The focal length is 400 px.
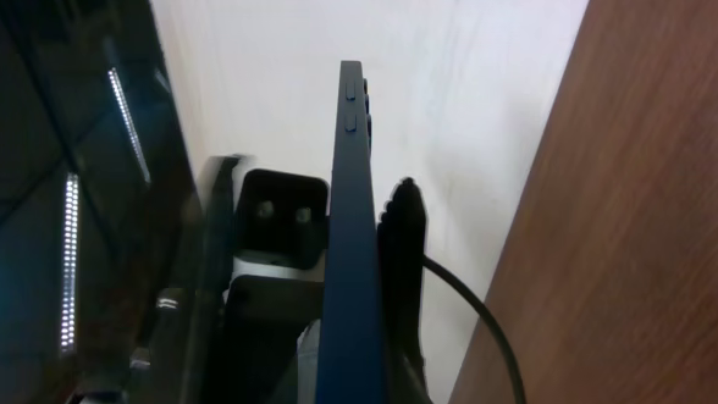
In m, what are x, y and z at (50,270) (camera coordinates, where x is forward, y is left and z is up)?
(2.227, 1.737, -0.385)

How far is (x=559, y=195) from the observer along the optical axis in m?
0.41

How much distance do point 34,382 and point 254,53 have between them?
2.88 meters

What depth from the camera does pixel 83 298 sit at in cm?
241.3

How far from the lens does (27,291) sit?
211.9cm

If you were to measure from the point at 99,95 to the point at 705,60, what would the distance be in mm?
2335

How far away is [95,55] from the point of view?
1860 mm

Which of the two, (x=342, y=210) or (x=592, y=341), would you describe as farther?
(x=592, y=341)

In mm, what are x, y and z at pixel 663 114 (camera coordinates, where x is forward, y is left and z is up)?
(289, -226, 65)

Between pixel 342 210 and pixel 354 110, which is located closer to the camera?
pixel 342 210

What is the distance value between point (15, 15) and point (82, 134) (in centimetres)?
59.7

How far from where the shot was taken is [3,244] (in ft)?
6.27

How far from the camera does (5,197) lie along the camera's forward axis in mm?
1854

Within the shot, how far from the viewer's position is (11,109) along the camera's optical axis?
5.752 ft

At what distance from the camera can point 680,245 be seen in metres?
0.28

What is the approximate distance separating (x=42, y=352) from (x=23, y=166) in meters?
1.13

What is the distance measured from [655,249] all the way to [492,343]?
332mm

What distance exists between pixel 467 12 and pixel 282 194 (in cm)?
25.9

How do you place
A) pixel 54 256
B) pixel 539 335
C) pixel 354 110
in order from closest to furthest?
pixel 354 110 → pixel 539 335 → pixel 54 256

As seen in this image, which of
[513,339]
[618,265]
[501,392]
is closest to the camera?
[618,265]

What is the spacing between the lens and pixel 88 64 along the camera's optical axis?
186.9cm

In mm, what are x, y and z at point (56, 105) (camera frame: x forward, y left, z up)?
(1928, 1487, 475)

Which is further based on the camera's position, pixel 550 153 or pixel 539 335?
pixel 539 335
